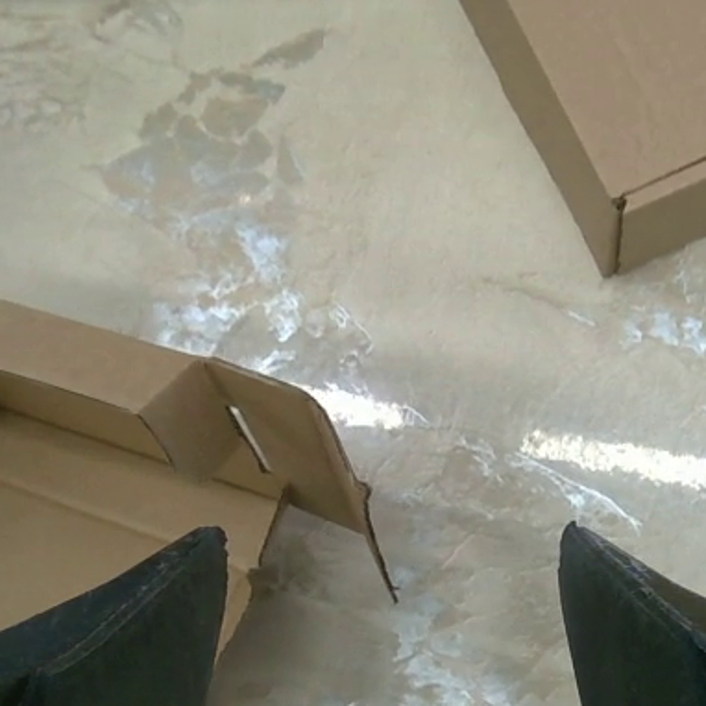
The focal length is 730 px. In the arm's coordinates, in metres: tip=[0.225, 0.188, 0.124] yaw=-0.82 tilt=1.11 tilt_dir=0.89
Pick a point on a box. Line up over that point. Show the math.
Box: pixel (91, 444)
Where the gripper would land: (478, 570)
Gap right in the image ≈ -0.120 m
Gap up in the image ≈ 0.041 m
Image right, in the arm's axes = (cos(yaw), sin(yaw)) = (cos(-0.82), sin(-0.82)) = (0.682, -0.731)
Image up, in the arm's axes = (-sin(yaw), cos(yaw)) = (0.731, 0.682)
Move = gap right × image right + gap up × image up = -0.120 × (0.682, -0.731) + 0.041 × (0.731, 0.682) = (-0.052, 0.116) m
Goal = tip + move = (0.225, 0.188) + (-0.052, 0.116) = (0.173, 0.304) m
Distance to move = √((-0.052)² + 0.116²) = 0.127 m
Lined up before moving (within 0.02 m)? 0.127 ≥ 0.02, so no
